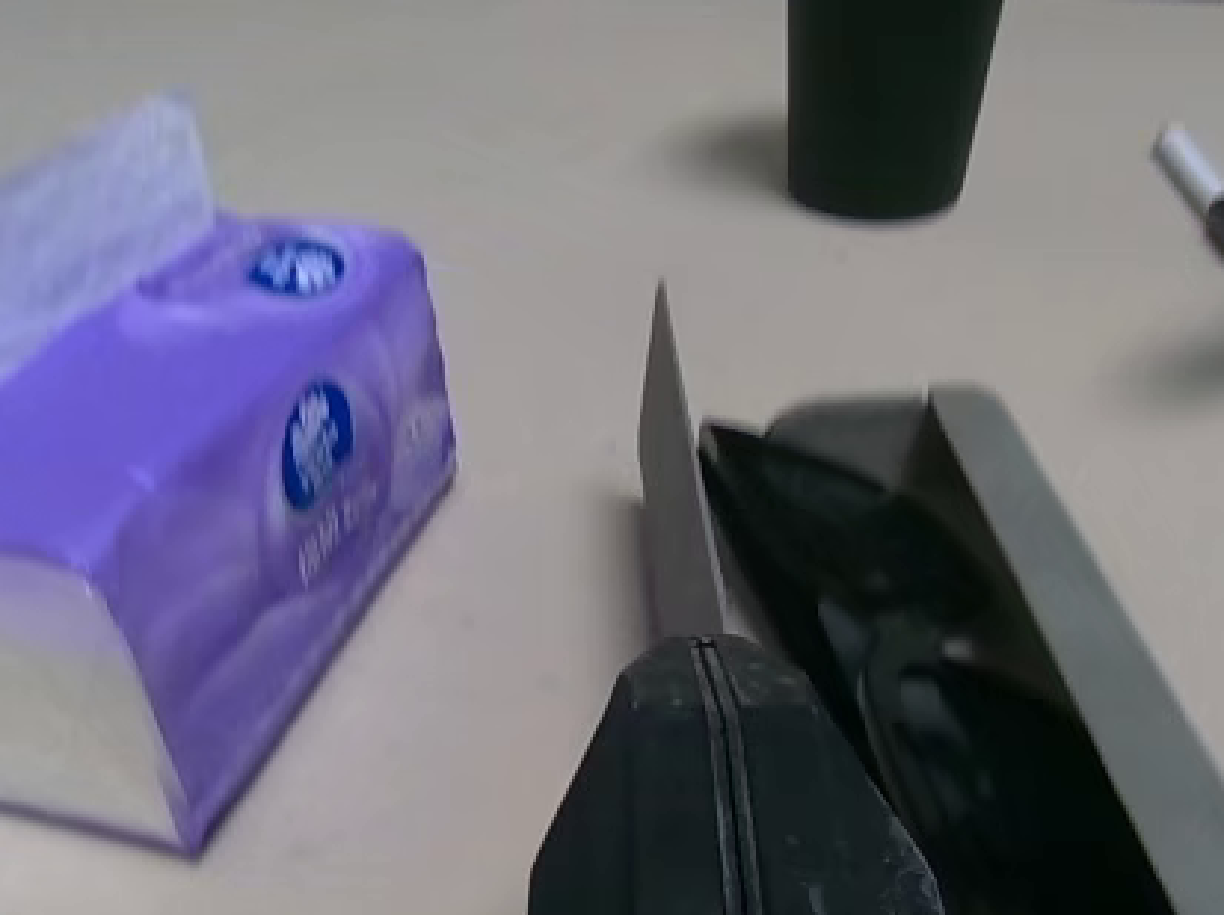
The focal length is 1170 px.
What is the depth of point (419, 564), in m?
0.259
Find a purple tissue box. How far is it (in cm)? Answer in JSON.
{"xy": [66, 611], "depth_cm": 16.8}
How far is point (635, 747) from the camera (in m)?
0.097
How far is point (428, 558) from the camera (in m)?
0.260
